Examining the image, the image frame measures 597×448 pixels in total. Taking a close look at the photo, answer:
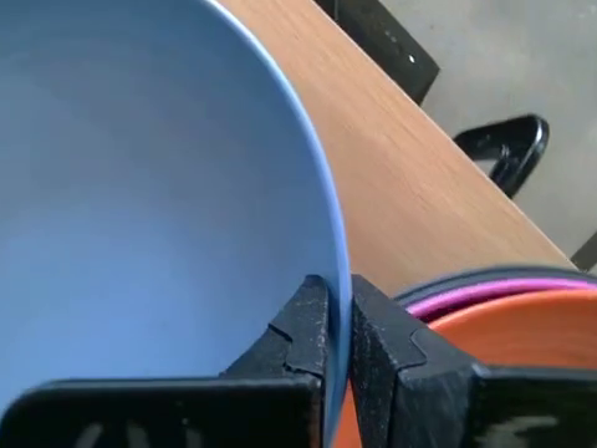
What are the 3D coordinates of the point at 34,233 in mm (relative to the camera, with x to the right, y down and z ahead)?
(-93, 3, 140)

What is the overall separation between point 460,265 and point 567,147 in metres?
1.28

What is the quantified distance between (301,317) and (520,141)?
0.863 feet

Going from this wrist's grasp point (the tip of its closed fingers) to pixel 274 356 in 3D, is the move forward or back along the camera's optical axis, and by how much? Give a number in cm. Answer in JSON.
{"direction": "back", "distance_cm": 4.6}

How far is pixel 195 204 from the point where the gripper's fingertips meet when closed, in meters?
0.06

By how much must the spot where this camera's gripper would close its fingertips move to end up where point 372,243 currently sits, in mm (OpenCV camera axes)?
(19, -11, 49)

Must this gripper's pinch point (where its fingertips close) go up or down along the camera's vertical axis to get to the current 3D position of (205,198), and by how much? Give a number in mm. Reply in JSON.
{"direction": "up", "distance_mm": 27}

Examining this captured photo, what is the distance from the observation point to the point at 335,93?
0.15 m

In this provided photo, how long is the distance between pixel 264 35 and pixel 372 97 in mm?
47

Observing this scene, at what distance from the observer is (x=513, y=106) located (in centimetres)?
116.1

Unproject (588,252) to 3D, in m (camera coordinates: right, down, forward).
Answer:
(0.880, 0.085, 1.216)

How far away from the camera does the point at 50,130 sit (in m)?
0.14

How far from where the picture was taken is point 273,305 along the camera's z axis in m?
0.12

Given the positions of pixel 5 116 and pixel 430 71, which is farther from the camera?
pixel 430 71

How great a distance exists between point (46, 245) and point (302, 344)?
11.7cm

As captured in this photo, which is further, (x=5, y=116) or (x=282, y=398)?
(x=5, y=116)

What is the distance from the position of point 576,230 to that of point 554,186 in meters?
0.16

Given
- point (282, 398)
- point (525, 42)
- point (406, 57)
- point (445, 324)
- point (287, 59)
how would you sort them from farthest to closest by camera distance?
point (525, 42) > point (406, 57) > point (287, 59) > point (445, 324) > point (282, 398)

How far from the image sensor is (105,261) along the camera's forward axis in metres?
0.14

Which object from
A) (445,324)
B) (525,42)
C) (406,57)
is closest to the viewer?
(445,324)

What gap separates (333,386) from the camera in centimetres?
8.8

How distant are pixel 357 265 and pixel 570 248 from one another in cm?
132.0

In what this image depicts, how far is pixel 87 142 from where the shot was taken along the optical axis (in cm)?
13.7

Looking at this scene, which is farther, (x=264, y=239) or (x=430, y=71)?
(x=430, y=71)

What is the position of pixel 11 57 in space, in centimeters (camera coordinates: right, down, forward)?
(-9.2, -5.3, 12.8)

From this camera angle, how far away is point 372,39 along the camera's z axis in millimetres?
628

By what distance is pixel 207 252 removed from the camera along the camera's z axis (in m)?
0.14
